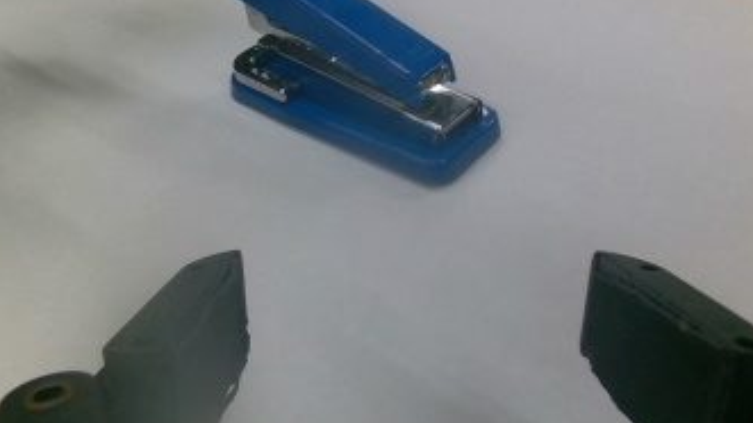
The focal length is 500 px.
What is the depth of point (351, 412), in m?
0.140
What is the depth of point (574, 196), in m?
0.185
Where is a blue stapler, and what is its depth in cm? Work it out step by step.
Location: (342, 73)
Edge pixels: (327, 140), (386, 12)
Apparent span = √((386 − 327)² + (140 − 12)²) = 141 px
Physical span ≈ 5.7 cm
Distance = focal length × physical span / apparent span = 500 × 5.7 / 141 = 20.2 cm
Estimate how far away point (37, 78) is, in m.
0.287
